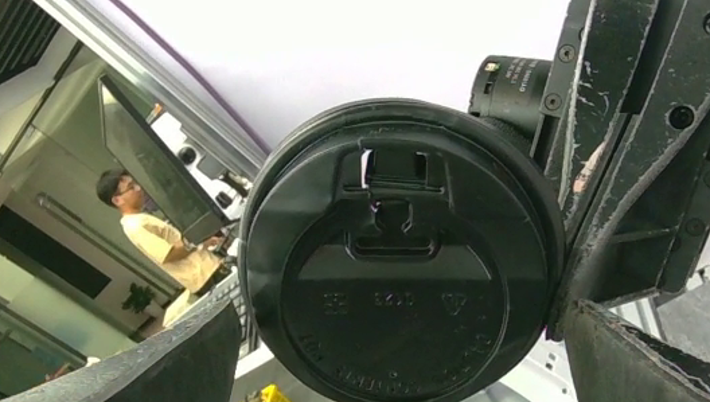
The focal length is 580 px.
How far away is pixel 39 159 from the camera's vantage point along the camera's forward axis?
5.424 metres

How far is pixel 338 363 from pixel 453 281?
0.127ft

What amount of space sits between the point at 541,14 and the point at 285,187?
606 mm

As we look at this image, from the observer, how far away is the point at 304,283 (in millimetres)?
148

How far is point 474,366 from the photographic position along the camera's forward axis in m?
0.149

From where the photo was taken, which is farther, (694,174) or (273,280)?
(694,174)

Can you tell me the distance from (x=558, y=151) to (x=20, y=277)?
619.4 cm

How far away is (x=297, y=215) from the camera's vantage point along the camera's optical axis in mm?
144

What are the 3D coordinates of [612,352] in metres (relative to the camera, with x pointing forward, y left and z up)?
(0.109, -0.051, -0.030)

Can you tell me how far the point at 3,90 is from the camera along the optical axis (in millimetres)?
4829

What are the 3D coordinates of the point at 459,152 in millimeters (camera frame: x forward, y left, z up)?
(137, -25, 11)

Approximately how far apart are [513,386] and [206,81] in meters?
0.545

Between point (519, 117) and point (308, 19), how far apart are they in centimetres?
48.5

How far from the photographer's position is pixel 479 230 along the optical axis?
13.9 cm

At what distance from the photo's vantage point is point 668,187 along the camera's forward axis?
0.196 m

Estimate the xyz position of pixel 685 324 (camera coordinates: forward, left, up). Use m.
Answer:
(0.689, -0.418, -0.156)

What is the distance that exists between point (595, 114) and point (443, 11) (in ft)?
1.765

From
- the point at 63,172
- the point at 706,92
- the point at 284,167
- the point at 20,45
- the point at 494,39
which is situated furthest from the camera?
the point at 63,172

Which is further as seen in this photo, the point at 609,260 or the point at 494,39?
the point at 494,39

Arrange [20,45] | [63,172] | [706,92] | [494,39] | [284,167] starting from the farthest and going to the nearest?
1. [63,172]
2. [20,45]
3. [494,39]
4. [706,92]
5. [284,167]

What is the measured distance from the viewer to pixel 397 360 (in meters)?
0.151

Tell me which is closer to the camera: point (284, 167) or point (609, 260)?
point (284, 167)

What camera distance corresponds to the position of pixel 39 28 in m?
4.824
